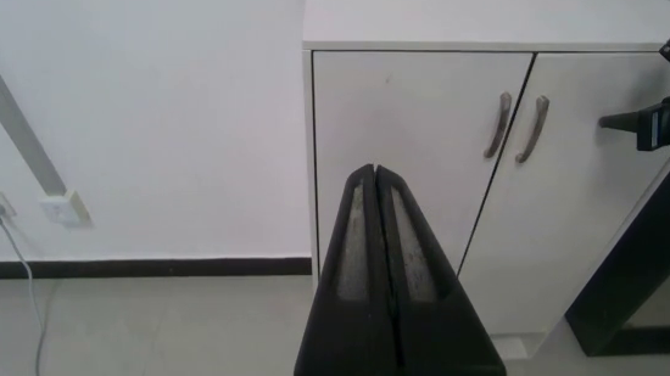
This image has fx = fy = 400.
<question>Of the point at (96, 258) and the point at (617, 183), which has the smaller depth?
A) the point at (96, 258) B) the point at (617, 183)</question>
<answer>B</answer>
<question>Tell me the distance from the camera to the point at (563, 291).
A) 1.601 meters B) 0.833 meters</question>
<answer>B</answer>
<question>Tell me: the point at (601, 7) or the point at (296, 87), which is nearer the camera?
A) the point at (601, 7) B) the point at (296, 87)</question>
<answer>A</answer>
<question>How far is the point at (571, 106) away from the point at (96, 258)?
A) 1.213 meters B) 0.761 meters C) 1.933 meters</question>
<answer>A</answer>
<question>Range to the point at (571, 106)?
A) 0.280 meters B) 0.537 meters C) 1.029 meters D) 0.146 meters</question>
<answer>B</answer>
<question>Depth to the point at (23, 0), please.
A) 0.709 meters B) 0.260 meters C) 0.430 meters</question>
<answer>A</answer>
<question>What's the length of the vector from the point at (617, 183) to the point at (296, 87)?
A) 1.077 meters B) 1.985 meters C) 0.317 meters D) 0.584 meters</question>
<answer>D</answer>
